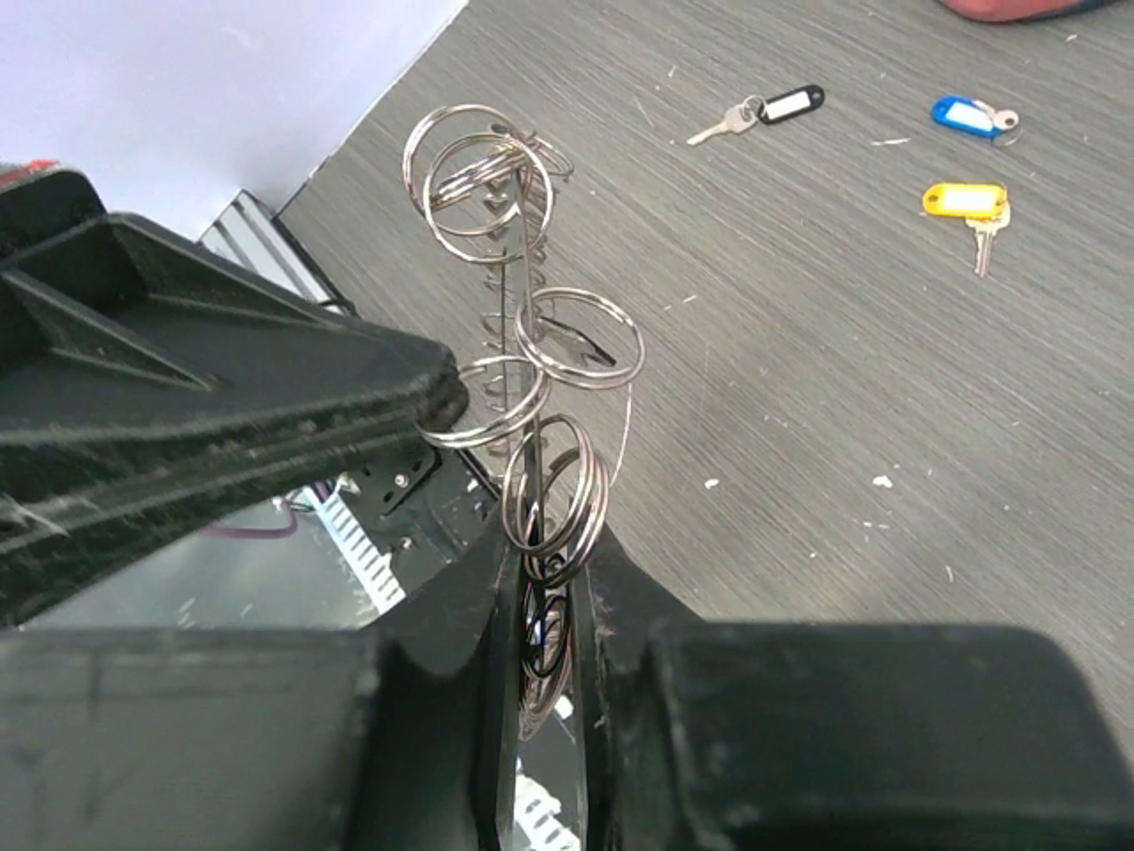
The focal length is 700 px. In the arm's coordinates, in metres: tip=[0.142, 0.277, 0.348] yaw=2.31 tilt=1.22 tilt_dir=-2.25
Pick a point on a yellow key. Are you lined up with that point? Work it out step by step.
Yellow key: at (947, 199)
Where the gripper would land, going straight down: (752, 611)
Error right in the image ≈ 0.150 m
Error up in the image ≈ 0.256 m
Image right, in the arm's axes = (cos(yaw), sin(yaw)) = (cos(2.31), sin(2.31)) = (-0.674, 0.739)
Image up, in the arm's axes = (-sin(yaw), cos(yaw)) = (-0.739, -0.674)
Move = error right * image right + error up * image up = 0.150 * (-0.674, 0.739) + 0.256 * (-0.739, -0.674) = (-0.290, -0.062) m
Goal = tip + move = (0.142, 0.277) + (-0.290, -0.062) = (-0.148, 0.215) m
Distance to move = sqrt((-0.290)^2 + (-0.062)^2) = 0.297 m
Lined up (within 0.02 m)? 0.297 >= 0.02, so no
